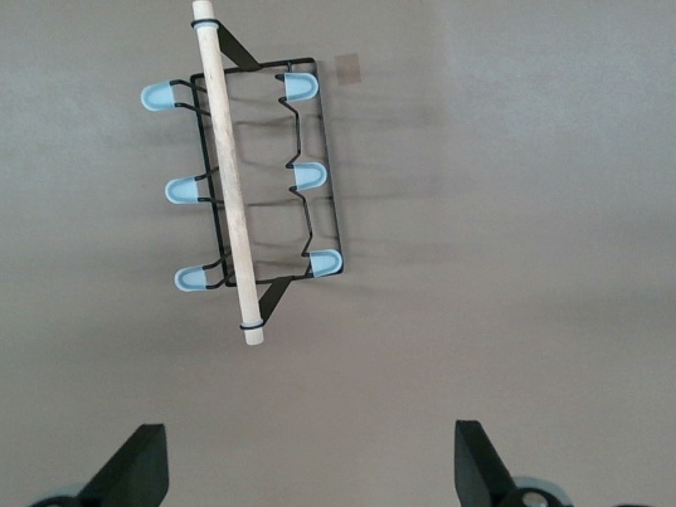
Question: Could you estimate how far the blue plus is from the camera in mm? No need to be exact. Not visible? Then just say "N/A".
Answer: N/A

Question: Give the 3D distance separating the surface at <510, 496> and the surface at <489, 39>. Give it in mm. No need to be exact.
Answer: 480

Question: Find the distance between the surface at <657, 22> and the camera. Give it in mm. No need to be exact.
Answer: 479

Question: What depth does the camera see the holder at in mm? No need to be exact. Not visible? Then just say "N/A".
Answer: 526

